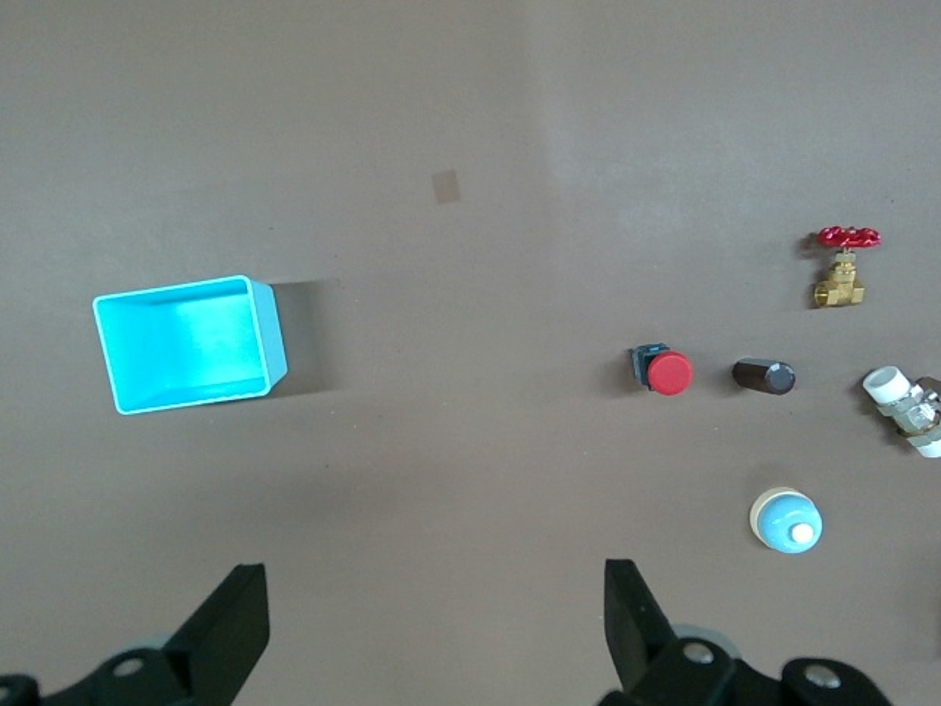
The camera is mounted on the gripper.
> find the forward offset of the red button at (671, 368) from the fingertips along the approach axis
337 millimeters
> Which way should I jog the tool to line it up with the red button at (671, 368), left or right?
Right
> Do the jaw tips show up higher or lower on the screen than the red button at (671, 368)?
Lower
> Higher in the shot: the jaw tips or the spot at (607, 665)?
The jaw tips
